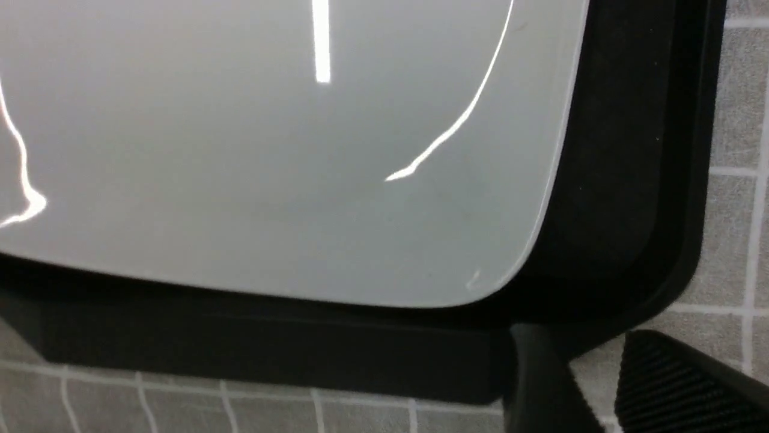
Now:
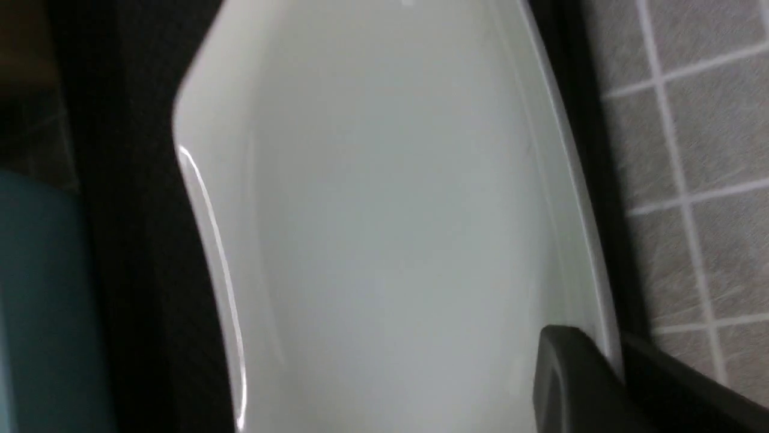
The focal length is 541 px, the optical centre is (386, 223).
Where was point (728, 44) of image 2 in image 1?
out of view
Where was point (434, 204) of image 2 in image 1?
out of view
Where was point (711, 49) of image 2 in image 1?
out of view
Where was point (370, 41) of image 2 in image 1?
out of view
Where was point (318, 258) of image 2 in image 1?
out of view
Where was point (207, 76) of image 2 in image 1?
out of view
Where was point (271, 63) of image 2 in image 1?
out of view
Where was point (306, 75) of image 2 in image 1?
out of view
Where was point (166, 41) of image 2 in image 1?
out of view
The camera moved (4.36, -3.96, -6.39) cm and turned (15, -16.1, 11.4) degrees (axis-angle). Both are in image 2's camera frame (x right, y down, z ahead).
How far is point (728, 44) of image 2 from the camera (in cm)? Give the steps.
In image 1: out of view, so can't triangulate
Depth by eye ≈ 20.0 cm
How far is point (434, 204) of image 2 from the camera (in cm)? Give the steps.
In image 1: out of view, so can't triangulate
Depth by eye ≈ 18.9 cm
